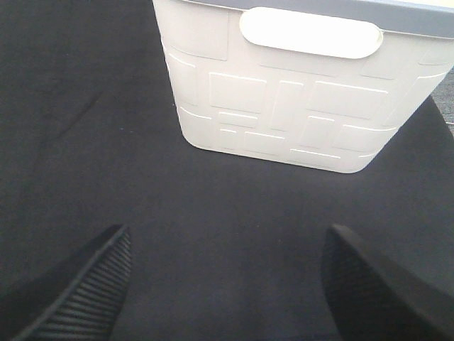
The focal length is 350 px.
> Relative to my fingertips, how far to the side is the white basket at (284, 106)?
Right by 0.053 meters
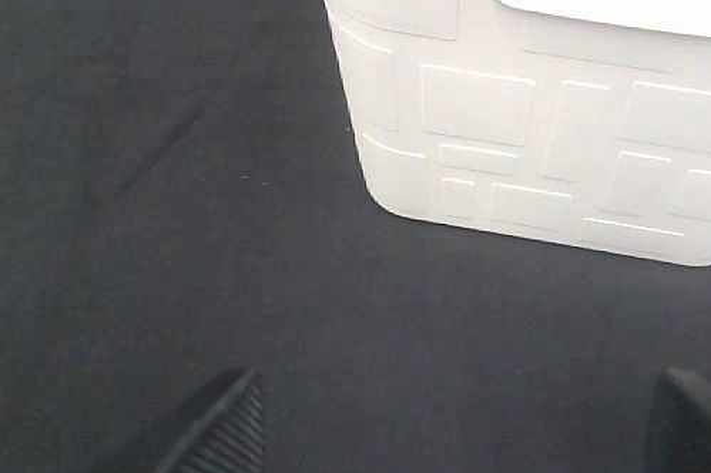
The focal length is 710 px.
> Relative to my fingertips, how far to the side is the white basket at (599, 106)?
Right by 0.061 meters
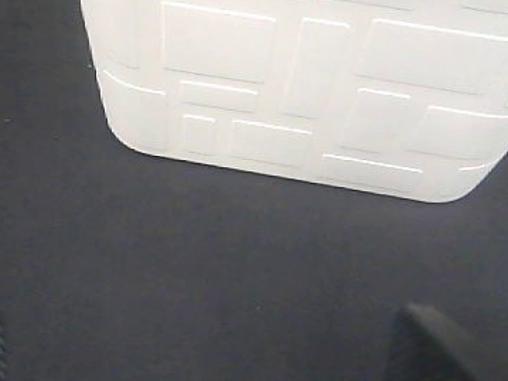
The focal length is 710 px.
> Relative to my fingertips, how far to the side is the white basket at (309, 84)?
Right by 0.054 meters
